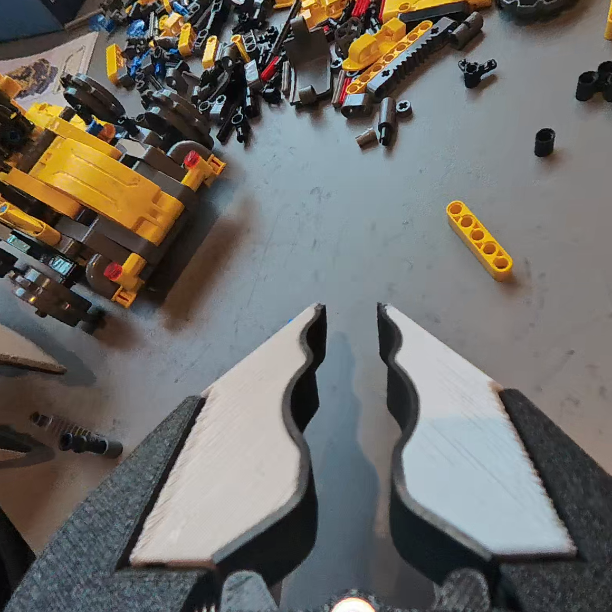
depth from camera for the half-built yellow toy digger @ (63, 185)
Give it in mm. 213mm
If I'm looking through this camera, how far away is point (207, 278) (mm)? 224mm
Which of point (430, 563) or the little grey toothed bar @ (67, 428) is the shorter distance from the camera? point (430, 563)
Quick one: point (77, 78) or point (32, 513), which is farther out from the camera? point (77, 78)
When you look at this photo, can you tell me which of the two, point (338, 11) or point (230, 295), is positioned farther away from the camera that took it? point (338, 11)
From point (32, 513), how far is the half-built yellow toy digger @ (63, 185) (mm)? 150mm
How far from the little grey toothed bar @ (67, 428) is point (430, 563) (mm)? 203mm
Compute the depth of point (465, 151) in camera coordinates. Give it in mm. 193mm
